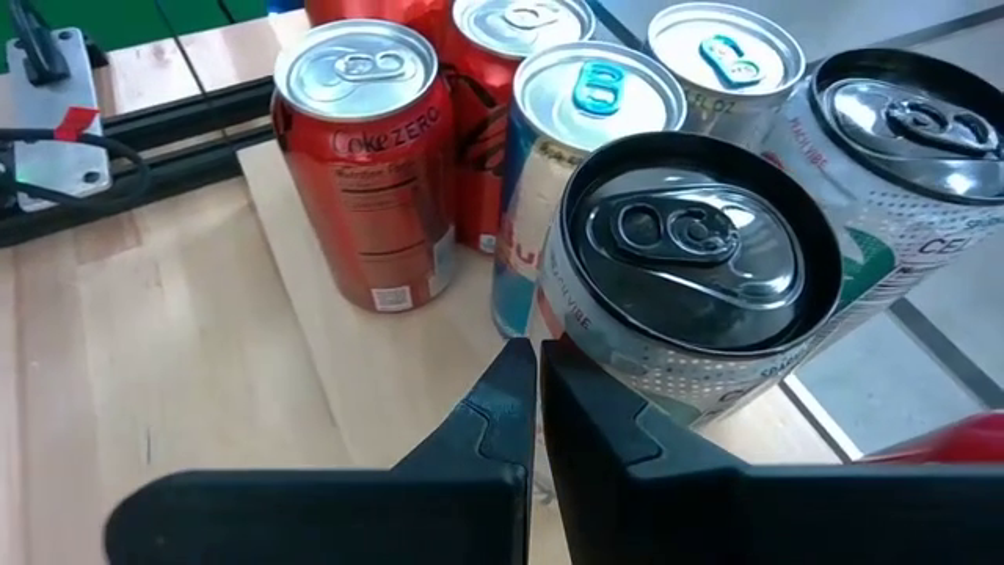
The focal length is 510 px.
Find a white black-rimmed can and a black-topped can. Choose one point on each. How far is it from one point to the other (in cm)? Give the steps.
White black-rimmed can: at (883, 138), depth: about 11.7 cm
Black-topped can: at (687, 287), depth: about 10.0 cm
Offset across the image: about 6.2 cm
Depth offset = 11.7 - 10.0 = 1.7 cm
Total distance = sqrt(offset across the image^2 + depth offset^2) = sqrt(6.2^2 + 1.7^2) = 6.4 cm
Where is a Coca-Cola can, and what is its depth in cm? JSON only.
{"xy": [361, 102], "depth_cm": 16.2}
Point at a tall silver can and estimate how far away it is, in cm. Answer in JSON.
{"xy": [730, 54], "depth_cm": 16.7}
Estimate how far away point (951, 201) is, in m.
0.108
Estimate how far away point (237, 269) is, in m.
0.320
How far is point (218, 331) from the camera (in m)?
0.296
